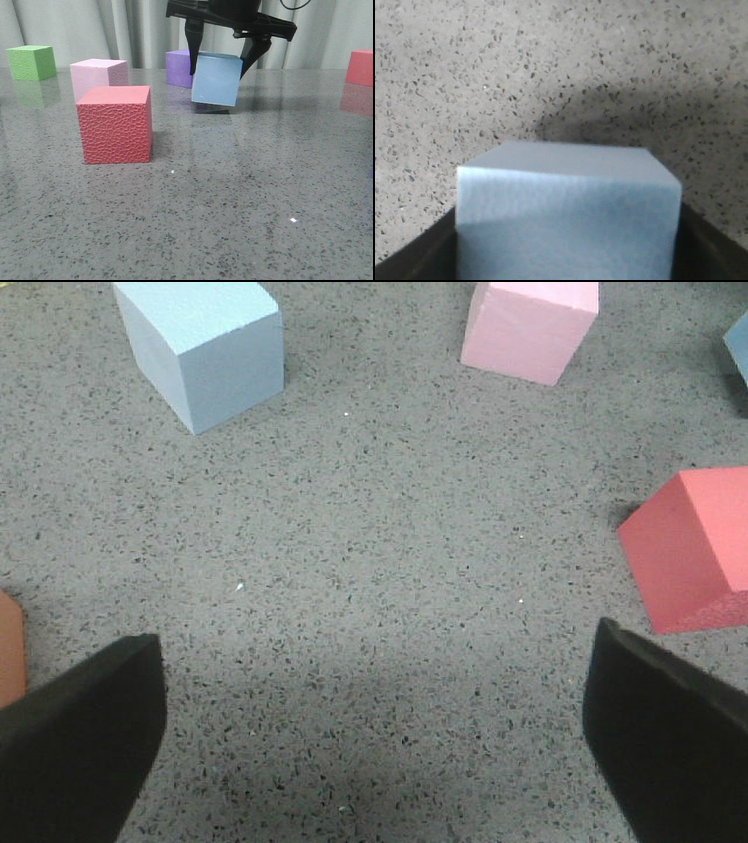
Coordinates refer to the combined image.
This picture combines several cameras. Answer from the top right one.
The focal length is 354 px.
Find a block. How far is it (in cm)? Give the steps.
Location: (567, 213)
Edges: (456, 224), (678, 224)
Apparent span = 678 − 456 = 222 px
True span ≈ 5.6 cm
Distance from the camera = focal length × true span ÷ apparent span = 354 × 5.6 ÷ 222 = 8.9 cm
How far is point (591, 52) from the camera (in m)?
0.165
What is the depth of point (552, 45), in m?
0.168
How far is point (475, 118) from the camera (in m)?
0.177
